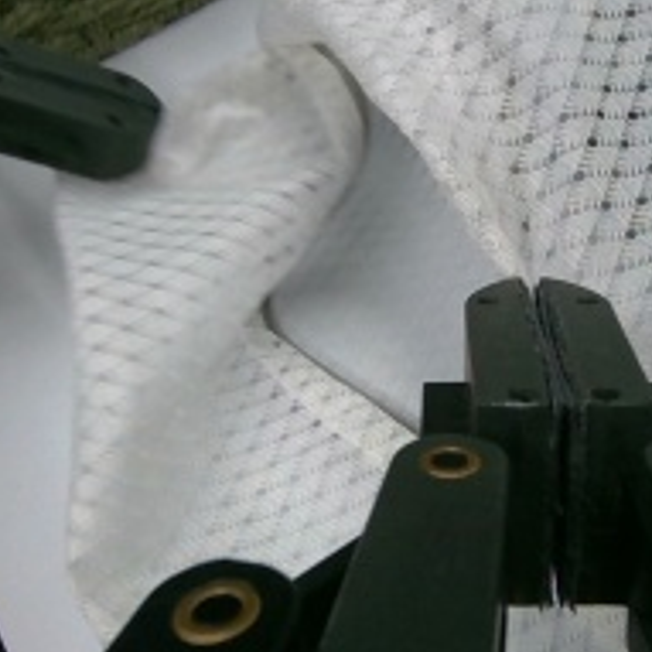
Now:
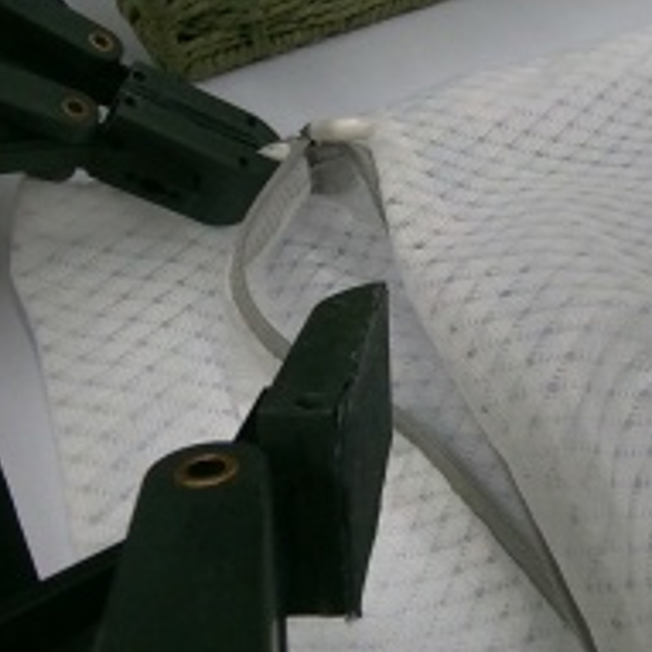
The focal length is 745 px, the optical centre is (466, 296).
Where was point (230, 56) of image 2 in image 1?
[76, 55]
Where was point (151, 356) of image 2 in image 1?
[21, 312]
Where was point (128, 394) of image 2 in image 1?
[2, 345]
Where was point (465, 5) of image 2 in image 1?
out of view
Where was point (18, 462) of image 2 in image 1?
out of view
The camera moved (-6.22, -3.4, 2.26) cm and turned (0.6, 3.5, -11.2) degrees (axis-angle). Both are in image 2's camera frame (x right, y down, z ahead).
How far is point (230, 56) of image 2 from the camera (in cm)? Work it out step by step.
Match in image 1: (76, 55)
Lens distortion: small
With the camera's turn undone = (76, 55) rotated by (-0.6, -3.5, 11.2) degrees = (74, -22)
Shift in x = 74 - 230 = -156 px
Pixels from centre = 74 - 466 = -392 px
Depth = (focal length · move right - pixels from centre · move ahead) / shift = (745 · (-6.22) - (-392) · 2.26) / (-156) = (-4633.9 - (-885.92)) / (-156) = -3747.98 / (-156) = 24.0 cm
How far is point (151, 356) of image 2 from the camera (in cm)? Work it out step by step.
Match in image 1: (21, 312)
Lens distortion: small
With the camera's turn undone = (21, 312) rotated by (-0.6, -3.5, 11.2) degrees = (-38, 226)
Shift in x = -38 - 151 = -189 px
Pixels from centre = -38 - 466 = -504 px
Depth = (focal length · move right - pixels from centre · move ahead) / shift = (745 · (-6.22) - (-504) · 2.26) / (-189) = (-4633.9 - (-1139.04)) / (-189) = -3494.86 / (-189) = 18.5 cm
